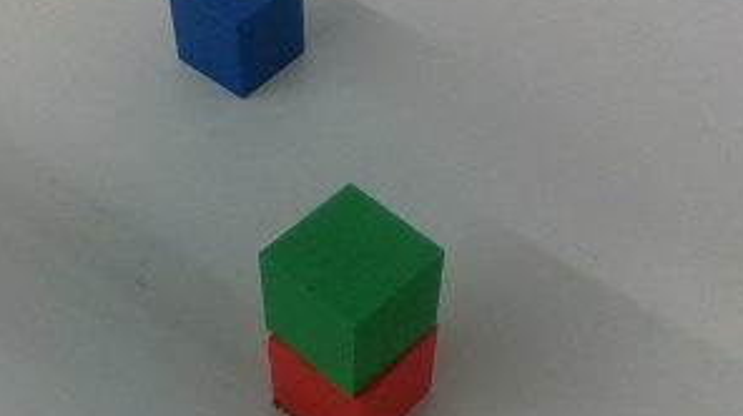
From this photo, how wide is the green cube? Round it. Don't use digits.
seven centimetres
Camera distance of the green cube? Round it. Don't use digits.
forty centimetres
